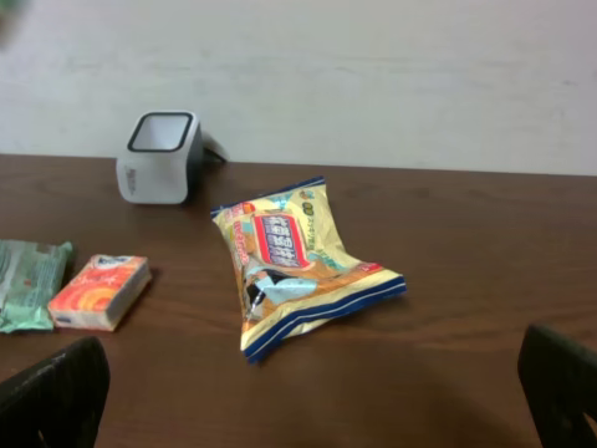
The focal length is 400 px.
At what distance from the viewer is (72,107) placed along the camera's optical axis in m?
0.618

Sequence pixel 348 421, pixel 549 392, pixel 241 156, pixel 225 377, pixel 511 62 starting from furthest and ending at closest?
pixel 241 156 > pixel 511 62 > pixel 225 377 > pixel 348 421 > pixel 549 392

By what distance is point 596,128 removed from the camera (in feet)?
1.751

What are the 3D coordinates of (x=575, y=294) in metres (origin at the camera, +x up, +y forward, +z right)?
(-0.063, 0.352, 0.247)

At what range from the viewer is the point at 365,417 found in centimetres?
25.9

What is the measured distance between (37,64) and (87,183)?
0.197m

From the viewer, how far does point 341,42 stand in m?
0.522

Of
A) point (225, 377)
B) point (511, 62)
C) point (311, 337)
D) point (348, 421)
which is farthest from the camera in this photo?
point (511, 62)

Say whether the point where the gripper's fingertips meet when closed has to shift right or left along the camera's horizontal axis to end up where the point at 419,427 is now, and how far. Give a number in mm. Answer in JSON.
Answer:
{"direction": "right", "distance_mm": 75}

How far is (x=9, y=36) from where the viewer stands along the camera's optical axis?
575 millimetres

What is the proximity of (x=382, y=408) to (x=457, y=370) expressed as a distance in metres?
0.066

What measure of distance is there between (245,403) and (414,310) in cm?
15.8

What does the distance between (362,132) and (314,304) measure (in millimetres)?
351

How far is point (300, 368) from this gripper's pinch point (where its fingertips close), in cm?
21.0

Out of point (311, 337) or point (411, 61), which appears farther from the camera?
point (411, 61)

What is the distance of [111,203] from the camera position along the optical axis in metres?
0.520

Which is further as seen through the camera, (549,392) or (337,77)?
(337,77)

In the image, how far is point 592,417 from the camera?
7.1cm

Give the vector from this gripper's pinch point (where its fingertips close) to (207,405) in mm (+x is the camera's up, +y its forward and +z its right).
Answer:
(-86, 175, -62)

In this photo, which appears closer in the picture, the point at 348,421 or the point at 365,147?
the point at 348,421

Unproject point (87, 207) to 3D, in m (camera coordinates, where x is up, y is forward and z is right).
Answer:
(0.021, 0.511, -0.265)

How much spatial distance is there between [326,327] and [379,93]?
355 millimetres

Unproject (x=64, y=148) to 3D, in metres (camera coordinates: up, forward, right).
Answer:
(0.122, 0.656, -0.379)

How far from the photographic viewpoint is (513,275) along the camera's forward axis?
37.7 cm

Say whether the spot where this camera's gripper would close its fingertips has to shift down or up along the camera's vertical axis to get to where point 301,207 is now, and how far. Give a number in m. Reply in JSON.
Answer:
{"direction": "up", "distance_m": 0.052}

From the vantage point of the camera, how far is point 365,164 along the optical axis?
1.982ft

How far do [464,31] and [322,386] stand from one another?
456mm
